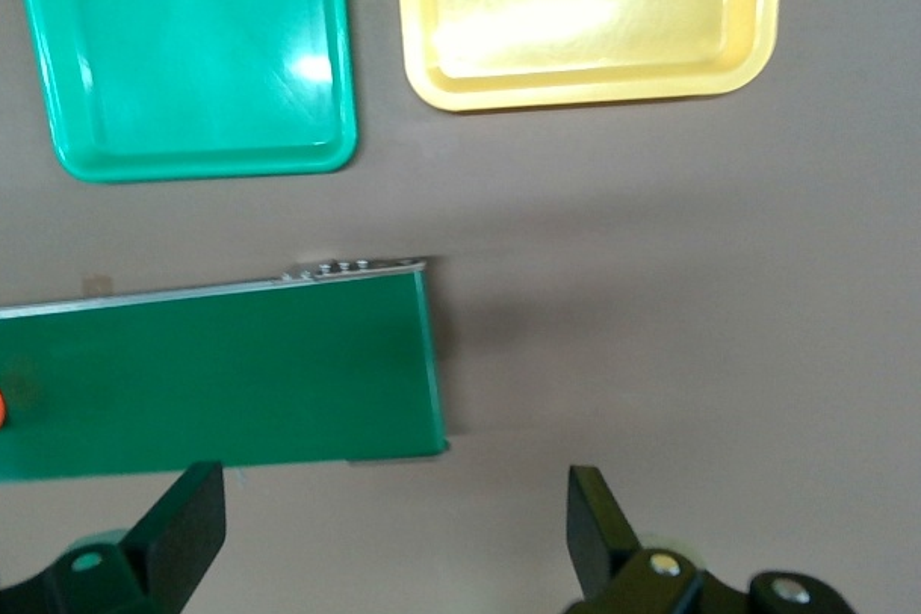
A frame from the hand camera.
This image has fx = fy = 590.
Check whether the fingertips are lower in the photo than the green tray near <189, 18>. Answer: yes
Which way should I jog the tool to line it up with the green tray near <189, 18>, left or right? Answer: left
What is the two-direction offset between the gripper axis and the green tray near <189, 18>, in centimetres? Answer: left 18.8 cm and up 22.3 cm
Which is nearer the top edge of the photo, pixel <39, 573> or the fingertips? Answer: the fingertips
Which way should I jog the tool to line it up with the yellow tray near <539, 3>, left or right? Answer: right
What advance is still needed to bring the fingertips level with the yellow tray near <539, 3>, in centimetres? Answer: 30.6 cm
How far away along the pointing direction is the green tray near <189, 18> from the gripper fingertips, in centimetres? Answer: 33.3 cm
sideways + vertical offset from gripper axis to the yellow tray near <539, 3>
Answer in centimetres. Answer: right 8.8 cm and up 22.6 cm
